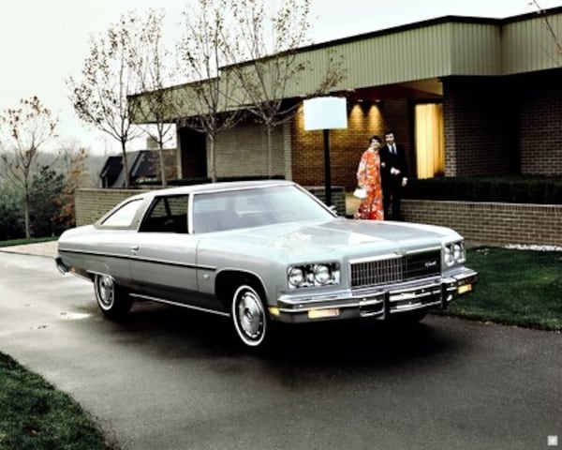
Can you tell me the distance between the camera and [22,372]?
23.6 ft

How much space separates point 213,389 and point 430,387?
64.6 inches

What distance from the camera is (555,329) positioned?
7.70 meters

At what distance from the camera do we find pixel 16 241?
2622 centimetres

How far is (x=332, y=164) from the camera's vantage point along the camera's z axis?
26.8m

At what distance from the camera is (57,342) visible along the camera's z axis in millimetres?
8594

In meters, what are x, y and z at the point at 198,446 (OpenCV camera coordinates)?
(-0.51, 1.35, 5.11)

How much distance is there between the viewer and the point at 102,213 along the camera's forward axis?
24703 mm

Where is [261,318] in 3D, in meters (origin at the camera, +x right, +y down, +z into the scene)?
(-0.17, 0.82, 7.33)

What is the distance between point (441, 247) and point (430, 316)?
1543mm

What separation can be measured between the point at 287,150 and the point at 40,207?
84.4 ft

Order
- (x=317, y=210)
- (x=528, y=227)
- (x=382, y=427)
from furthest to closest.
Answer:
(x=528, y=227) → (x=317, y=210) → (x=382, y=427)

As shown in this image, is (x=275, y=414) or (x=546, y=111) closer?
(x=275, y=414)

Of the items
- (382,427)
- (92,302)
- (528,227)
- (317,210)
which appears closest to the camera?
(382,427)

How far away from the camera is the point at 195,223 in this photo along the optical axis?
835 centimetres

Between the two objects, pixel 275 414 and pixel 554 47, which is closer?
pixel 275 414

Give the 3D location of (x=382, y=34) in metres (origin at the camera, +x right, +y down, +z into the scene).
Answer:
(2.44, -4.57, 20.08)

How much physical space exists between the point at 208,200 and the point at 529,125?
13270mm

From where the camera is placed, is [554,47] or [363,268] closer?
[363,268]

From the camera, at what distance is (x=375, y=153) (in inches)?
545

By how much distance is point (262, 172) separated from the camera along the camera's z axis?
29453 millimetres

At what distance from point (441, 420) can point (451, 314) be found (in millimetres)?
3466

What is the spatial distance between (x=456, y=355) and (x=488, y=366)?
0.43 m
